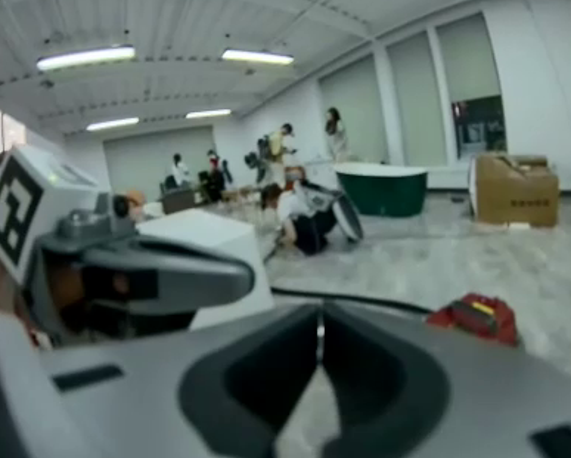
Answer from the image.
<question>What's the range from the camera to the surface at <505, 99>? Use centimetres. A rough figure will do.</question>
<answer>About 168 centimetres</answer>
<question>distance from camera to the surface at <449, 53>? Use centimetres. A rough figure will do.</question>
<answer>About 206 centimetres</answer>
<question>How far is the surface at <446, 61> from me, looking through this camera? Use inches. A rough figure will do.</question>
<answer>About 84 inches</answer>
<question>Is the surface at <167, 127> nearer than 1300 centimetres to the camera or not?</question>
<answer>Yep</answer>
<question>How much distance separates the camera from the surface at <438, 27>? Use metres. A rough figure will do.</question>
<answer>About 1.96 metres</answer>
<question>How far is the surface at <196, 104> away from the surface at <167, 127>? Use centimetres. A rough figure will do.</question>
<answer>About 112 centimetres</answer>
